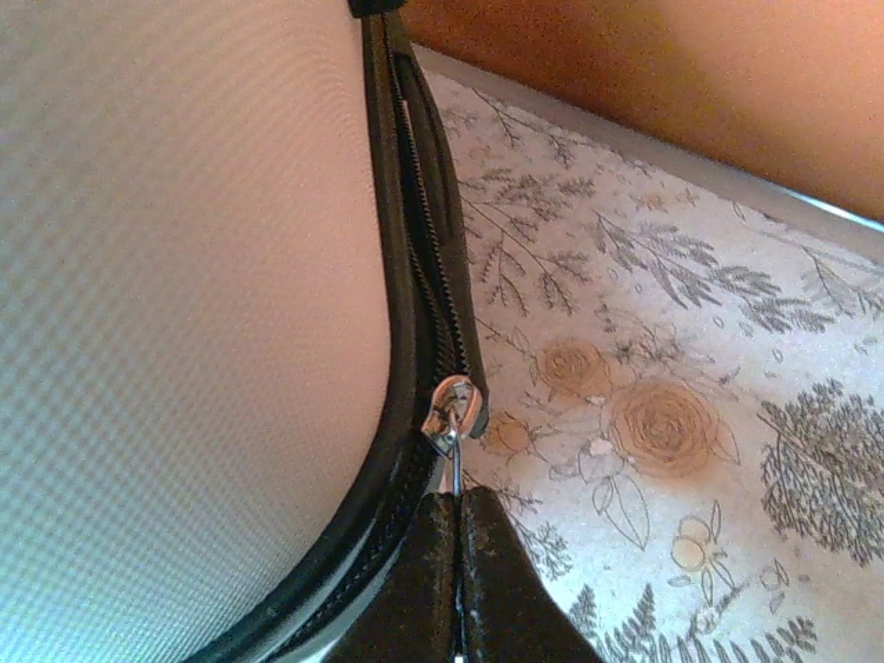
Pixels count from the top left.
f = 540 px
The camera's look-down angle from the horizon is 56°.
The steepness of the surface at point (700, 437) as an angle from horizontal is 0°.
